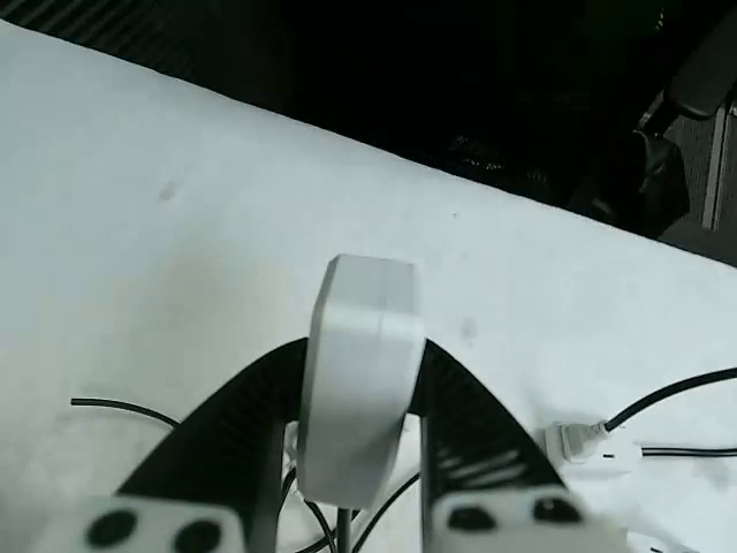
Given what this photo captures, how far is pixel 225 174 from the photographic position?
0.437 m

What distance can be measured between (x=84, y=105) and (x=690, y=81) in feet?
1.818

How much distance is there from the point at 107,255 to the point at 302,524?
0.247m

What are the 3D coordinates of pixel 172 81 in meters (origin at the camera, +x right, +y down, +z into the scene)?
(-0.175, -0.174, 0.483)

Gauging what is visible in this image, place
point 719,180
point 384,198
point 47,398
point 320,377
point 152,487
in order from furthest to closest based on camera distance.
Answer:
point 719,180
point 384,198
point 47,398
point 320,377
point 152,487

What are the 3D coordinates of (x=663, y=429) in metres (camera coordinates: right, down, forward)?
(0.194, 0.102, 0.338)

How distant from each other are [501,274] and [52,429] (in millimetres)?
325

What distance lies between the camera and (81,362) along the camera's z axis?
14.33 inches

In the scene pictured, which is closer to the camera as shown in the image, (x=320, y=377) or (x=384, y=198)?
(x=320, y=377)

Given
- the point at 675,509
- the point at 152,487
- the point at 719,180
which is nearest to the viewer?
the point at 152,487

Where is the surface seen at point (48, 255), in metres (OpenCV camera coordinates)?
(-0.242, -0.011, 0.406)

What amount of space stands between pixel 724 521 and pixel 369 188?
0.326 metres

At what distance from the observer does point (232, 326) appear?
0.374 metres

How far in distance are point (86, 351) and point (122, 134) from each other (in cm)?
19.8

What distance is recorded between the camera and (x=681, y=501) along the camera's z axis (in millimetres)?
318

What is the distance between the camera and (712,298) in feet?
1.239

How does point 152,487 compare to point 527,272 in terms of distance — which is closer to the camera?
point 152,487

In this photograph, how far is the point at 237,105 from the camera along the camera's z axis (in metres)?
0.471

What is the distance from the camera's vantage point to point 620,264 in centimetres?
39.1

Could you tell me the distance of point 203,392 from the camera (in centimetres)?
35.2

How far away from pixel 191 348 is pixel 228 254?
77 millimetres

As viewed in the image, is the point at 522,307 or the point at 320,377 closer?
the point at 320,377

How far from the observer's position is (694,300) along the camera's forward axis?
37.8 centimetres
